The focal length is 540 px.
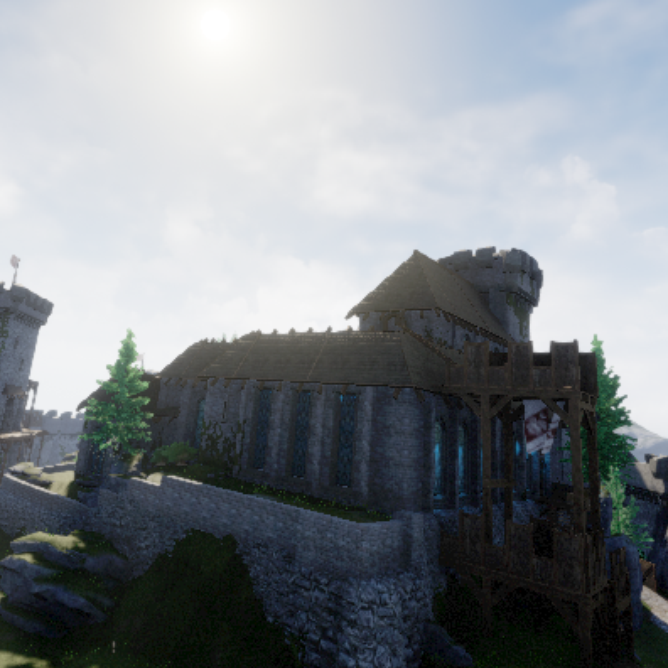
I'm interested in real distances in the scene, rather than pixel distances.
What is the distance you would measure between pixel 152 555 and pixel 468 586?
52.3 feet

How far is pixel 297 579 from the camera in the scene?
2452 centimetres

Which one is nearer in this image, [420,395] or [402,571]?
[402,571]

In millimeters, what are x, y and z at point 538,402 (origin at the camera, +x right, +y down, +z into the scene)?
(9817, 3145, 28913)

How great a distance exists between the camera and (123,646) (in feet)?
84.4

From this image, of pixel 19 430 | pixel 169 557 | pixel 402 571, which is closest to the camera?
pixel 402 571

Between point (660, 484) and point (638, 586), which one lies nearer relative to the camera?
point (638, 586)

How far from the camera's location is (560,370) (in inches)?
1041

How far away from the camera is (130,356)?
36.4 m

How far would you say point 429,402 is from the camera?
2962 centimetres

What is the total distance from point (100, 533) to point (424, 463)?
19.6 metres

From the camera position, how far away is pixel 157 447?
40911mm

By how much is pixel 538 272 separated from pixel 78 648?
1908 inches

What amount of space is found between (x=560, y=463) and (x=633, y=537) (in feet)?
50.0

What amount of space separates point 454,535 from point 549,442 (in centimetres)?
682

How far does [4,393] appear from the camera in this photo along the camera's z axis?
60.3 m

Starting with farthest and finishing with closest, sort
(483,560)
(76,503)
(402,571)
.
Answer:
(76,503) → (483,560) → (402,571)

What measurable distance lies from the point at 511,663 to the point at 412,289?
2263 centimetres

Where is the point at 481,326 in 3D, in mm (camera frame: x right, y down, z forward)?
(11106, -853, 44161)

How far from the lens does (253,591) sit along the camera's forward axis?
25556 mm

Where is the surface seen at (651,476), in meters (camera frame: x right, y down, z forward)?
(32.02, 14.07, 63.12)

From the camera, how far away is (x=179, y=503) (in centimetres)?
2982

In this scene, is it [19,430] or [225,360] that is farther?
[19,430]
